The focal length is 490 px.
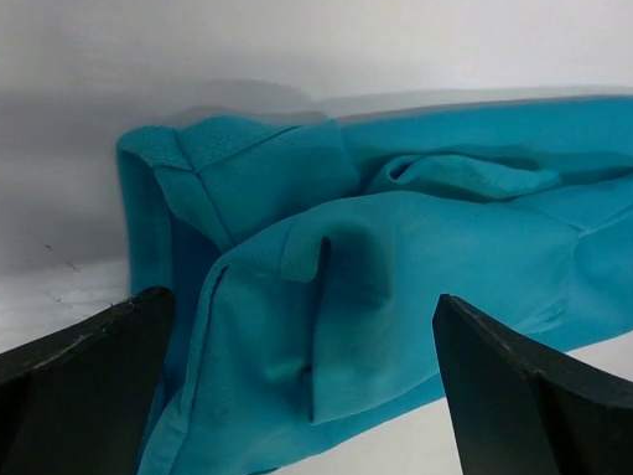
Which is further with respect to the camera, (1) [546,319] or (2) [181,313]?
(1) [546,319]

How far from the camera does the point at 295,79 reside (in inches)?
6.62

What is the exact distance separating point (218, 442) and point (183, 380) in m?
0.03

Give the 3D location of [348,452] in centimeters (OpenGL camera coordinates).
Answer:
(1.8, -11.8, -26.4)

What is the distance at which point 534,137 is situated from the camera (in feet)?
0.75

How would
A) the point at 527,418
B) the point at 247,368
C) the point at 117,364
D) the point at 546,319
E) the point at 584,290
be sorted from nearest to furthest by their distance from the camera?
1. the point at 527,418
2. the point at 117,364
3. the point at 247,368
4. the point at 546,319
5. the point at 584,290

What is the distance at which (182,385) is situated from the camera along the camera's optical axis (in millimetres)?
156

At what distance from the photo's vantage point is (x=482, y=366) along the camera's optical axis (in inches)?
4.10

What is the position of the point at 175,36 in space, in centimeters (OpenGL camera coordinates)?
(-4.1, 5.9, -14.4)

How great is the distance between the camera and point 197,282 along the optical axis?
169 mm

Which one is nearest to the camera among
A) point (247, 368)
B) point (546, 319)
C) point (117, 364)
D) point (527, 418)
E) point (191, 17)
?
point (527, 418)

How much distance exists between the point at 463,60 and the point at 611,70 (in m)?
0.11

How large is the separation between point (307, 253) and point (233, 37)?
0.07 meters

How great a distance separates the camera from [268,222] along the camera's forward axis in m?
0.15

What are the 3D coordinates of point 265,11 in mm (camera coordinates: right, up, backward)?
(-16, 71, -154)

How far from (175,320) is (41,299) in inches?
1.65

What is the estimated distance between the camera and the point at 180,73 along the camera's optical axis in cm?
14.8

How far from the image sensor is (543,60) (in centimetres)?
22.7

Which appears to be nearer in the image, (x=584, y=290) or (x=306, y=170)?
(x=306, y=170)

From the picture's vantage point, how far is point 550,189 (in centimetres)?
22.5

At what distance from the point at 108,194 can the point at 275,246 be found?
0.06 metres

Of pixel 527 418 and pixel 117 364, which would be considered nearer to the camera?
pixel 527 418

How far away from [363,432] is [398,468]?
7.7 centimetres
